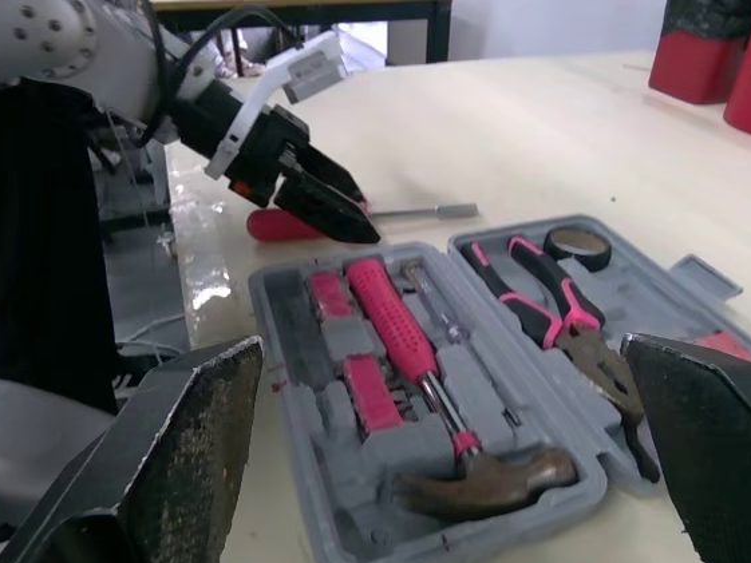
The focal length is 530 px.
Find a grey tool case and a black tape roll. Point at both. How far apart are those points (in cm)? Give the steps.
Grey tool case: at (374, 547), depth ≈ 20.0 cm
Black tape roll: at (568, 241), depth ≈ 34.9 cm
Gap across the image ≈ 18.8 cm
Depth gap = 34.9 - 20.0 = 14.9 cm
Straight-line distance = sqrt(gap across the image^2 + depth gap^2) = sqrt(18.8^2 + 14.9^2) = 24.0 cm
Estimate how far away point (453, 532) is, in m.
0.192
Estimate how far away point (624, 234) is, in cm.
40.5
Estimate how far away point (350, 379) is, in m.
0.251
